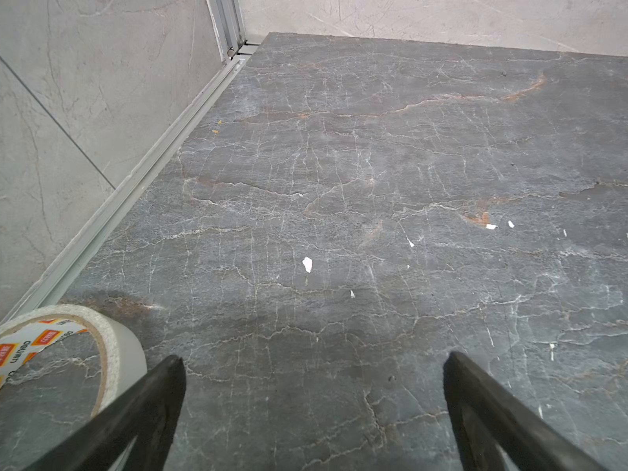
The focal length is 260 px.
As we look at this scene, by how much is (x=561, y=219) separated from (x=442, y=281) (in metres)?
0.104

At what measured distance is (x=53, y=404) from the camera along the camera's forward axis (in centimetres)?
13.3

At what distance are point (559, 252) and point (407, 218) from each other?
9.6 cm

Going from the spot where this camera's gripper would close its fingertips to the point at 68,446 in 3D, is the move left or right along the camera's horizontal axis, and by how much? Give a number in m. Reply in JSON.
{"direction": "left", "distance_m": 0.049}

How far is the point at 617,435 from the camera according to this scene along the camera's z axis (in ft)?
0.403

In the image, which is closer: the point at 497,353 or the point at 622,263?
the point at 497,353

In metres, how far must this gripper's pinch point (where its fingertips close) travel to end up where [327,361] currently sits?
0.051

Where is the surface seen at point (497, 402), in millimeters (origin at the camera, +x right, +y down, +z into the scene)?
(47, 40, 69)

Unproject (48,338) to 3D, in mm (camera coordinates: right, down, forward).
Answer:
(-146, 53, 147)

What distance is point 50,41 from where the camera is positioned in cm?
20.6

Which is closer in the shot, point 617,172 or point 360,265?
point 360,265

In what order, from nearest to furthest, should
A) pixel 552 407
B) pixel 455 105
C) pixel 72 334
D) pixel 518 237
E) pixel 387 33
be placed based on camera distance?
1. pixel 552 407
2. pixel 72 334
3. pixel 518 237
4. pixel 455 105
5. pixel 387 33

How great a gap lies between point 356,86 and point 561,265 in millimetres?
239

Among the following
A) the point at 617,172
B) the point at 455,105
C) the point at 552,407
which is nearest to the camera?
the point at 552,407

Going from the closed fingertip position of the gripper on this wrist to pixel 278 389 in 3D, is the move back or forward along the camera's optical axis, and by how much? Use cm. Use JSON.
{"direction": "forward", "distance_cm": 4.2}

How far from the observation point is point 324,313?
15.7cm

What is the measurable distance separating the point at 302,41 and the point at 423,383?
0.402 m

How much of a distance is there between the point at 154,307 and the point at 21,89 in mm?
194

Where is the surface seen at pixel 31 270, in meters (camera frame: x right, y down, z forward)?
(-0.239, 0.027, 0.225)

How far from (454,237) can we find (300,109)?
0.190 meters

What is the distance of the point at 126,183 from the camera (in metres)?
0.296

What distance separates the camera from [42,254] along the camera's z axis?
9.08 inches

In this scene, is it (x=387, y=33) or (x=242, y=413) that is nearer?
(x=242, y=413)

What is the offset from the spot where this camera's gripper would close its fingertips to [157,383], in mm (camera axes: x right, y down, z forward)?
(-48, -4, -12)

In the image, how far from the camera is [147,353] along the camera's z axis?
0.490 ft

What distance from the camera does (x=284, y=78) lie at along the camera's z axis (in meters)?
0.308

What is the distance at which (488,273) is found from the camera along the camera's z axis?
0.166 metres
